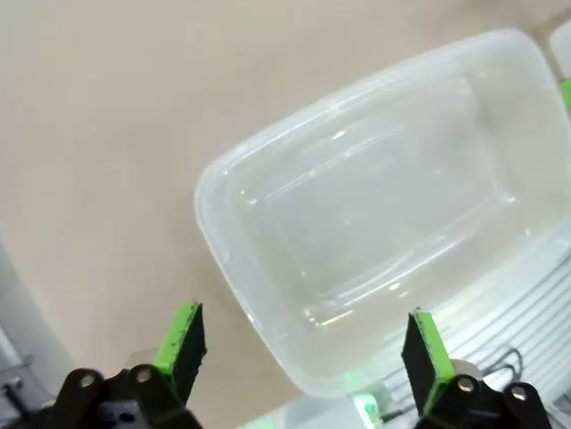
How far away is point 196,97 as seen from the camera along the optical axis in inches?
13.52

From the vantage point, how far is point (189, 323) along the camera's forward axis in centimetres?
12.6

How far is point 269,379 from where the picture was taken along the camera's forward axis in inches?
14.82

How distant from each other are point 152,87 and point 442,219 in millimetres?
330

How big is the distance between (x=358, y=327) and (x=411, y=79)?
269 millimetres

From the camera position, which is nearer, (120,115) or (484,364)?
(120,115)

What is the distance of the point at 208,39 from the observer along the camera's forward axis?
1.111 ft

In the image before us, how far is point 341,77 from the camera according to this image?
353mm

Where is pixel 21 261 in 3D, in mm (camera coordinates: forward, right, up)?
(342, -298, -51)

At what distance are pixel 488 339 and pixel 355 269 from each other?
370 mm

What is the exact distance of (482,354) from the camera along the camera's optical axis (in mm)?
552

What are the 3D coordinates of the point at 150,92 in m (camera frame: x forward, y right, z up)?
(0.339, -0.134, 0.122)

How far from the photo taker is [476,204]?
14.83 inches

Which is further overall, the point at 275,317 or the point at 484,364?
the point at 484,364

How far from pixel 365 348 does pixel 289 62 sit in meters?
0.310

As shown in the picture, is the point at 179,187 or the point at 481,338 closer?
the point at 179,187

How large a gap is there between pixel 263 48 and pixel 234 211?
165mm

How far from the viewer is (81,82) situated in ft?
1.085

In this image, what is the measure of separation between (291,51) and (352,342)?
31.0cm

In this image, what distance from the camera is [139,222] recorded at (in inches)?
13.79

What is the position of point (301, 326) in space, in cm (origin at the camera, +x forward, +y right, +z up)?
(37.2, 1.7, -11.6)

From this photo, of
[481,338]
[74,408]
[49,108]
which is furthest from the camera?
[481,338]

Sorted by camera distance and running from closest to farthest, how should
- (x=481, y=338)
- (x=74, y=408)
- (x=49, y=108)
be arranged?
(x=74, y=408)
(x=49, y=108)
(x=481, y=338)
